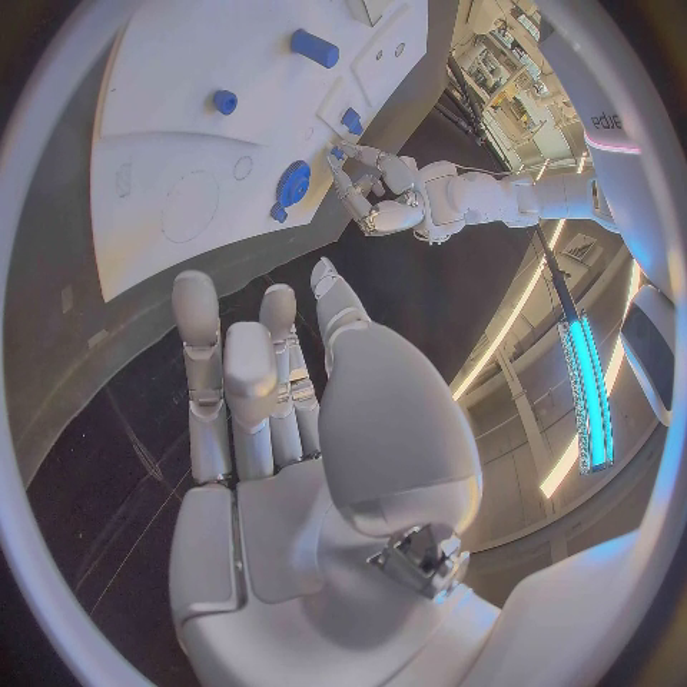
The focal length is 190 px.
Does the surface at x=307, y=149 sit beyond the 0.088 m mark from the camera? yep
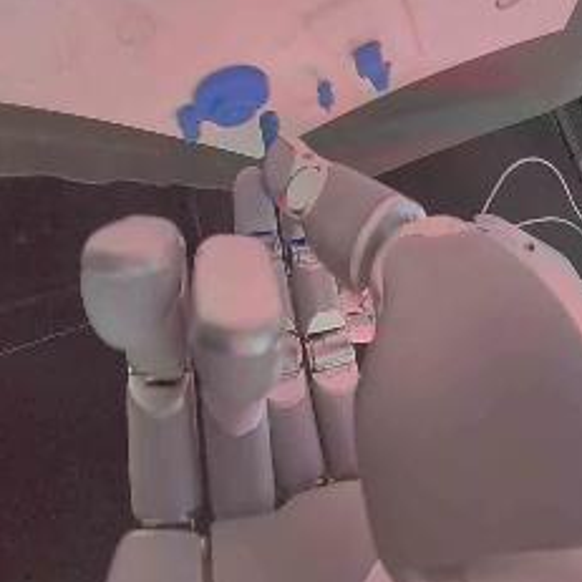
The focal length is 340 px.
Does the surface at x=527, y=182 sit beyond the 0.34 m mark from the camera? yep
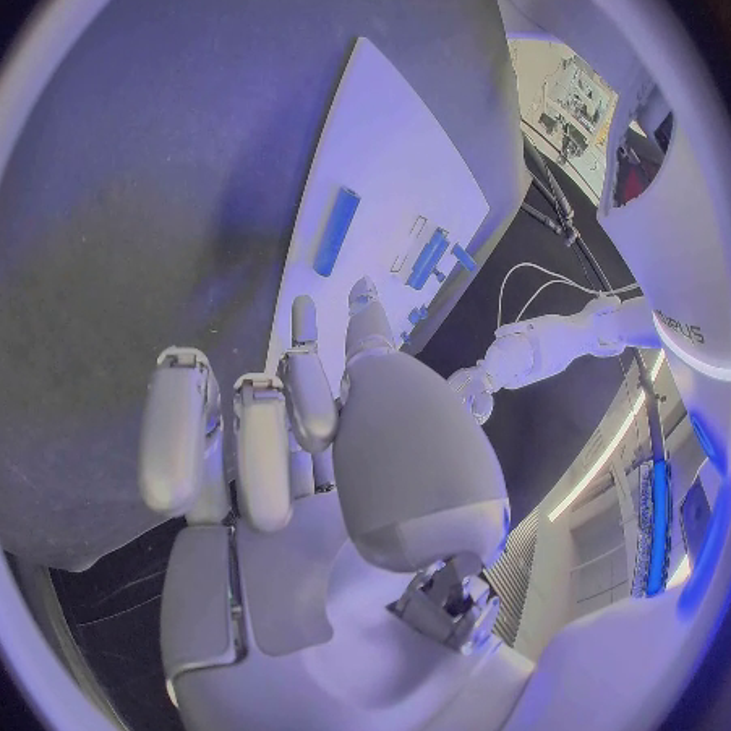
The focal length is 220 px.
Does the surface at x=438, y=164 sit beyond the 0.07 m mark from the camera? yep
